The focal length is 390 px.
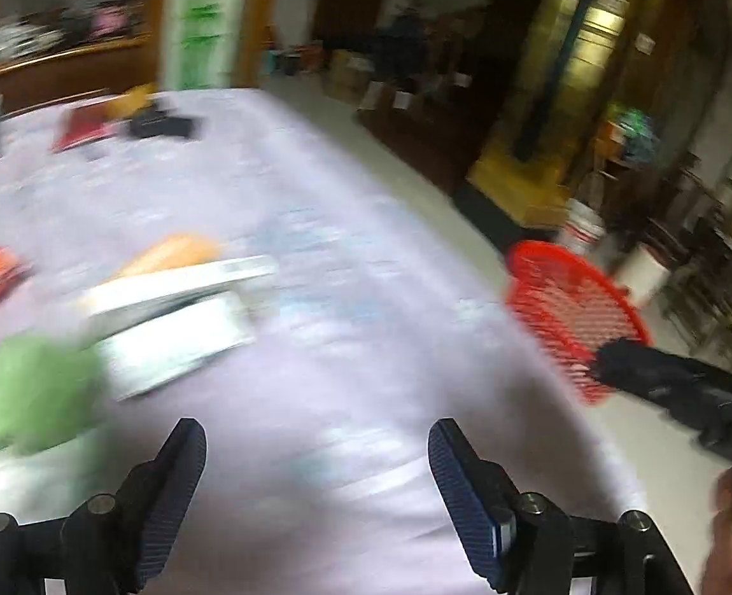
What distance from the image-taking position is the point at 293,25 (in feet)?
12.093

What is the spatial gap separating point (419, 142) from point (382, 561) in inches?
111.20

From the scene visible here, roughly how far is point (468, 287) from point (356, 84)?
11.203 ft

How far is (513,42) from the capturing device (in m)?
2.621

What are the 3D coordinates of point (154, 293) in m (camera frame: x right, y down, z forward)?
(-0.102, -0.003, 0.171)

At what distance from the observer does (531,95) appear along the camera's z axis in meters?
1.685

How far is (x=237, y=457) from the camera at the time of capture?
0.197 metres

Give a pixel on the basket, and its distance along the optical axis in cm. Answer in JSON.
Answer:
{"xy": [570, 313], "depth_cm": 48.3}

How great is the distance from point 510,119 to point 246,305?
2015 mm

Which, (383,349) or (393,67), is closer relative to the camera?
(383,349)

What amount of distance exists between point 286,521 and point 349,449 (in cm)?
6.0

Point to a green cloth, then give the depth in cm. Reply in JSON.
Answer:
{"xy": [22, 389], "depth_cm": 12.5}

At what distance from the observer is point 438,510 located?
206 millimetres

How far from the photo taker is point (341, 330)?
11.34 inches

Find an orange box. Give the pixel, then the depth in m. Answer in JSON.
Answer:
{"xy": [175, 252], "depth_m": 0.262}

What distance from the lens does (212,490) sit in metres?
0.179

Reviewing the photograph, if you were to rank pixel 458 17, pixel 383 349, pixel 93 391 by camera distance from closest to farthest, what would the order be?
pixel 93 391
pixel 383 349
pixel 458 17

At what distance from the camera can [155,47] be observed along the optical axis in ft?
2.164

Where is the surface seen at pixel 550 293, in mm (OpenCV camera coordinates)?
(249, -9, 484)

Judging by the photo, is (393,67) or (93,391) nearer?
(93,391)

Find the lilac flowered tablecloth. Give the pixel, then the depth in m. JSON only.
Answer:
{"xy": [321, 256], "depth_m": 0.346}
